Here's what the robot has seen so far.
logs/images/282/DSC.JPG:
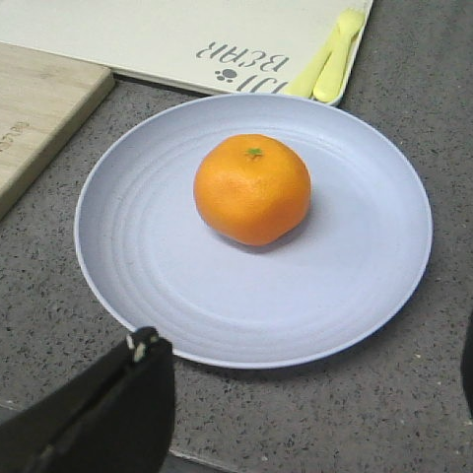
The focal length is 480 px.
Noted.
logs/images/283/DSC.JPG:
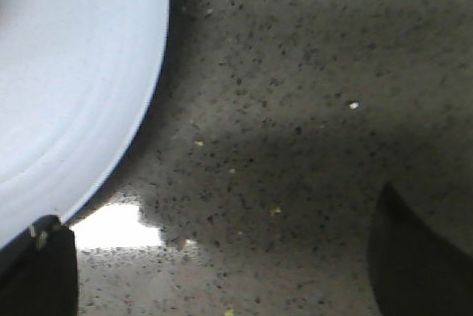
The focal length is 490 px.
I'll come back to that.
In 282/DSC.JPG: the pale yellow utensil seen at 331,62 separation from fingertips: 38.6 cm
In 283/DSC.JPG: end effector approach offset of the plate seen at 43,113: 10.7 cm
